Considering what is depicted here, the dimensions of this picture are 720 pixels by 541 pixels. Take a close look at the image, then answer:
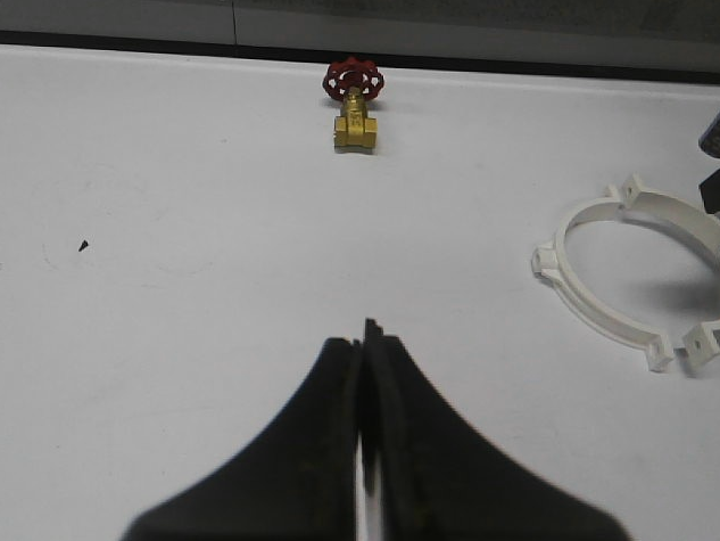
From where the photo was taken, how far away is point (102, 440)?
306 mm

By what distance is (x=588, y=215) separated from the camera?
432mm

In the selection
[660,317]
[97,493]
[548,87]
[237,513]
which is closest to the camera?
[237,513]

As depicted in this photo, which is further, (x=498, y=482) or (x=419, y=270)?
(x=419, y=270)

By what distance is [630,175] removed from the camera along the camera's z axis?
0.475 meters

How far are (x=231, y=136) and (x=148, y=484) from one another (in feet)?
0.901

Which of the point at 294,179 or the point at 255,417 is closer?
the point at 255,417

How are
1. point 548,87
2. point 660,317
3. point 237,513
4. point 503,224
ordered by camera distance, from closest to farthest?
point 237,513
point 660,317
point 503,224
point 548,87

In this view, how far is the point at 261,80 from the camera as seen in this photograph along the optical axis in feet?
1.661

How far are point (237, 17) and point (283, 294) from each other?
0.283 metres

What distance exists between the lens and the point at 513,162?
47.2 centimetres

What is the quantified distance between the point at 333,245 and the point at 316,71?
21.1cm

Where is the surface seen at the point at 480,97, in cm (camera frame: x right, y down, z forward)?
(11.4, -16.3, 52.2)

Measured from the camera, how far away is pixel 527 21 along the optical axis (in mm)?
507

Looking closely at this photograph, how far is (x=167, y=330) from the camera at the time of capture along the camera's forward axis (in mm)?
348

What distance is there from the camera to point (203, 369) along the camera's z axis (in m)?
0.335

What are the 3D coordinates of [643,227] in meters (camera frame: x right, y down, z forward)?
(0.223, -0.034, 0.441)

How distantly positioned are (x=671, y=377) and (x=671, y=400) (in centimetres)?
1.6

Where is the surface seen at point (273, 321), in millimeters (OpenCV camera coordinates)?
(-55, 33, 359)

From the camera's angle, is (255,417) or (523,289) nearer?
(255,417)

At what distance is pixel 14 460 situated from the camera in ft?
0.970

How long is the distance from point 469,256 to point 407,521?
352 millimetres

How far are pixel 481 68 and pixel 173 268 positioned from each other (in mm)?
361
